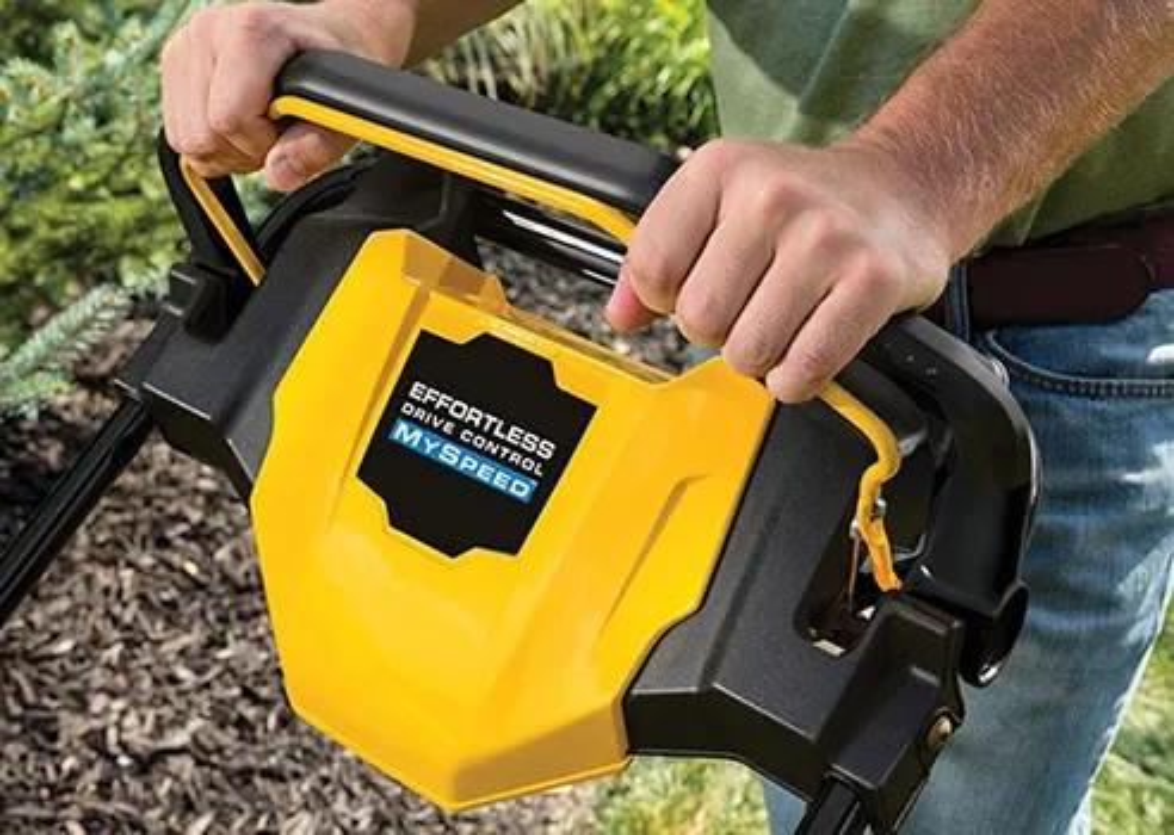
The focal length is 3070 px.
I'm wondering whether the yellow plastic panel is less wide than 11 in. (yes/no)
Yes.
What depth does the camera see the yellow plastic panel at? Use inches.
Looks like 40.0 in.
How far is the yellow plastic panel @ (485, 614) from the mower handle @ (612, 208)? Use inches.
Looks like 6.1 in.
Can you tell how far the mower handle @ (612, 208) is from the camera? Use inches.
Looks like 37.0 in.
